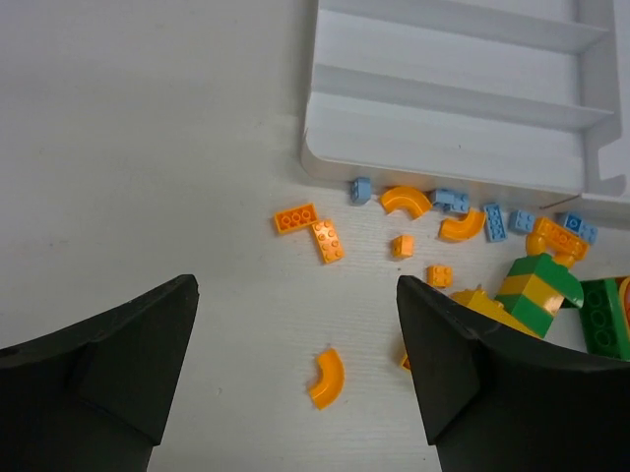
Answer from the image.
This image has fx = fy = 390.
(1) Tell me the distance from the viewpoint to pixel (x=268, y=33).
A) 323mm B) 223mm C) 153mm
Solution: A
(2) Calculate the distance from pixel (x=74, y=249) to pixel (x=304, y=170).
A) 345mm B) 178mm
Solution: B
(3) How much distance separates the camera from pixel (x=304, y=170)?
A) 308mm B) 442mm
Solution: A
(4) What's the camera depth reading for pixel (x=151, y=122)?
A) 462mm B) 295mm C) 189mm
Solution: B
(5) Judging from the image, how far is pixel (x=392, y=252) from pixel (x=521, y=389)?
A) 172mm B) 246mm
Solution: B
